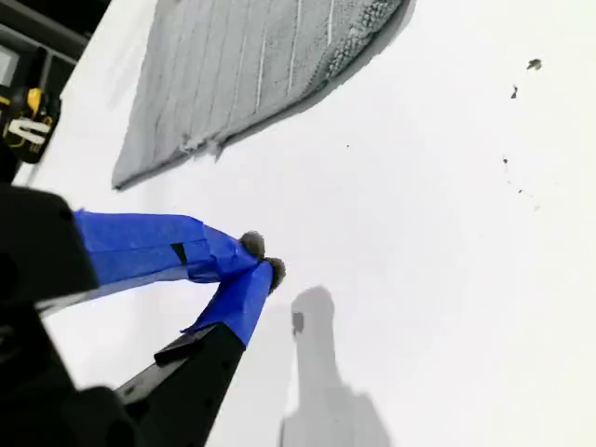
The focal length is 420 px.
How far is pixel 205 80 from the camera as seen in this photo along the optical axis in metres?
0.28

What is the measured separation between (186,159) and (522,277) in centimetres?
21.4

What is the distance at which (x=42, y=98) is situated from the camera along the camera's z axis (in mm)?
640

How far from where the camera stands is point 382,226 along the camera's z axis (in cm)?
14.5

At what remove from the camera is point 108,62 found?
484 millimetres

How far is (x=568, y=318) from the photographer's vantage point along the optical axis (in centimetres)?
9.9

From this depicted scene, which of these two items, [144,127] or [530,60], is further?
[144,127]

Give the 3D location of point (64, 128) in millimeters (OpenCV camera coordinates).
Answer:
(-319, -128, 570)

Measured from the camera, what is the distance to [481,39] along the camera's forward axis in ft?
0.44

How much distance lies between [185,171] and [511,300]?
0.21 meters

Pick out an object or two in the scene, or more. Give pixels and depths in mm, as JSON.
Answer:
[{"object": "towel", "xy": [251, 65], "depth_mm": 236}]

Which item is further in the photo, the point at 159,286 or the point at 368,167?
the point at 159,286

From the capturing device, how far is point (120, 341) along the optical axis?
264 mm

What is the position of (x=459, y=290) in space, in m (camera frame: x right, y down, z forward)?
(0.045, 0.019, 0.119)

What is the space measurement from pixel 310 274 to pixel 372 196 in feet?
0.13

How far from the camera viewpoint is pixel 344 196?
0.528 ft

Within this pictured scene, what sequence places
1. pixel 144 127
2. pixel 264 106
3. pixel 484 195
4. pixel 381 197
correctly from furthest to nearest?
pixel 144 127 → pixel 264 106 → pixel 381 197 → pixel 484 195

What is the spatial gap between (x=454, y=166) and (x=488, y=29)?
4.6cm
